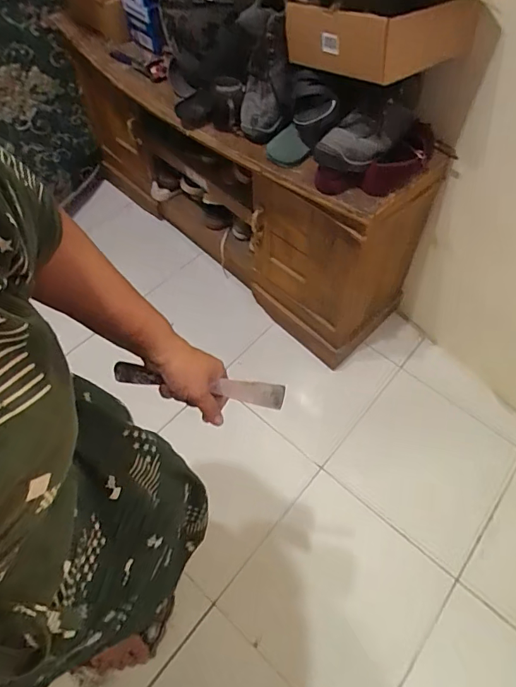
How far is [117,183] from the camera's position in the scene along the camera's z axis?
4.993 feet

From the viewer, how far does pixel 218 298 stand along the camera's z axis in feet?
4.847

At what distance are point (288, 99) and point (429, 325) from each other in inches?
32.30

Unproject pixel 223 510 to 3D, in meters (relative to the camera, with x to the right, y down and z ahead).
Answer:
(-0.082, 0.405, 1.142)

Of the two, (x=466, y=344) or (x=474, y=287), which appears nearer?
(x=474, y=287)

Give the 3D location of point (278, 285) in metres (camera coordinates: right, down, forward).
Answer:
(0.059, -0.160, 1.231)

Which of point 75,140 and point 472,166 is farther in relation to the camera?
point 75,140

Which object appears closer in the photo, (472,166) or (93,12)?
(472,166)

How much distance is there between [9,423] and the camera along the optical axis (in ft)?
0.813

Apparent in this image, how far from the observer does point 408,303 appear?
53.20 inches

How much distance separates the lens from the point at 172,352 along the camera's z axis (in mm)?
486

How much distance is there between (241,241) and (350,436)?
2.116ft

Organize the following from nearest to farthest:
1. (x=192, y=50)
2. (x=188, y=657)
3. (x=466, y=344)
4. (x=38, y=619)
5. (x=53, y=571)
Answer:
(x=38, y=619), (x=53, y=571), (x=192, y=50), (x=188, y=657), (x=466, y=344)

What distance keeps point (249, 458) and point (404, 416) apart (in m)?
0.457

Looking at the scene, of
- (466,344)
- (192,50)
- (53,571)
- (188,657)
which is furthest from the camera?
(466,344)

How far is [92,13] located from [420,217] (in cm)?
93.4

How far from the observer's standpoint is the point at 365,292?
1153 millimetres

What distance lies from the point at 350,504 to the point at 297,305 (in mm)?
522

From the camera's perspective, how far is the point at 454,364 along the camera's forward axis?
126.4cm

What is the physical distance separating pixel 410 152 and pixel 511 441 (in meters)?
0.785

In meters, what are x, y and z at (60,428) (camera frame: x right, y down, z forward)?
(-0.115, 0.049, 0.276)

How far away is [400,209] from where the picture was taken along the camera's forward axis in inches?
36.62

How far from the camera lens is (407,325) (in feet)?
4.378
